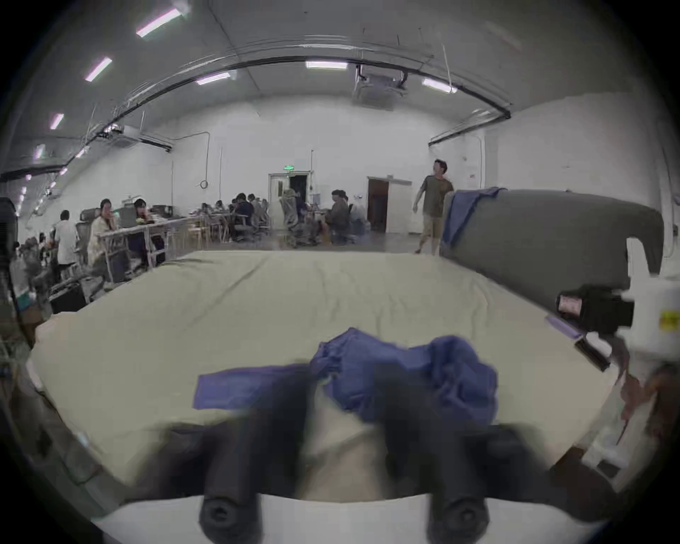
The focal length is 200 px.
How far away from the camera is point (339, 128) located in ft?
19.83

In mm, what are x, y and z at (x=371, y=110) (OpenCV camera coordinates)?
(1164, -6025, 5876)

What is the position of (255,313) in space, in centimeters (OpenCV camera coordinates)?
(-25.2, 12.2, 55.9)

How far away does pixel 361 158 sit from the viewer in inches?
254.79

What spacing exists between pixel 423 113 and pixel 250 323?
9169 mm

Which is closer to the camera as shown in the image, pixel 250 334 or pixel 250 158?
pixel 250 334

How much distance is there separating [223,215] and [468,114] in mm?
9270

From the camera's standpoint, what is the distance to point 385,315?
0.59 metres

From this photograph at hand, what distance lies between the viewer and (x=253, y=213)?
14.681ft

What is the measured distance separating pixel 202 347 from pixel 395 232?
25.257ft

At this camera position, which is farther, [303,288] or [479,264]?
[479,264]

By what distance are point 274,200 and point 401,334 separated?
722.8cm

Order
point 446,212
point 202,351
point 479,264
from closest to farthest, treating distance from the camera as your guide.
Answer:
point 202,351, point 479,264, point 446,212

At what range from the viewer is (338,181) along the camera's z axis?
6.70 m

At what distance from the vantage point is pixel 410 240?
6.13 m

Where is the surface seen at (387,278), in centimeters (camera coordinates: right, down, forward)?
(21.5, 2.9, 90.0)

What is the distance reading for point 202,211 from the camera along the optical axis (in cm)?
498.3

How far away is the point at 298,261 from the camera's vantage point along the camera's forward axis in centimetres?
113.4

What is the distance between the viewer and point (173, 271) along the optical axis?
2.828 feet

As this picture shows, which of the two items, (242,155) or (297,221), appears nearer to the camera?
(297,221)

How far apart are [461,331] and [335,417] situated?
42.2cm

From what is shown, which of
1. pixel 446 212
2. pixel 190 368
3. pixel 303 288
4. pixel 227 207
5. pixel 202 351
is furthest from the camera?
pixel 227 207

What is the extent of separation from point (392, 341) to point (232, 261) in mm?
1006
